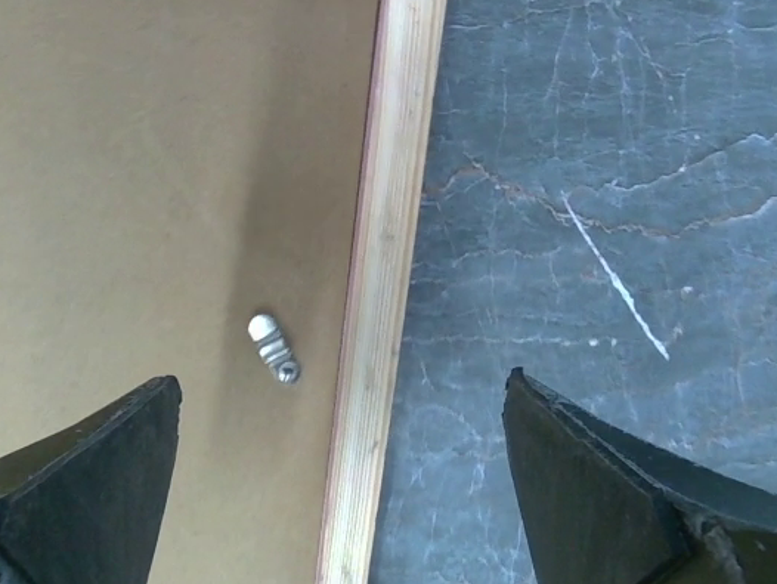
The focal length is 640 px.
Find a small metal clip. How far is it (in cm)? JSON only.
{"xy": [265, 328], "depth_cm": 19.4}
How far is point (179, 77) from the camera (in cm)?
17.3
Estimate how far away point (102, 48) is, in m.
0.169
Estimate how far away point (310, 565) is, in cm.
21.6
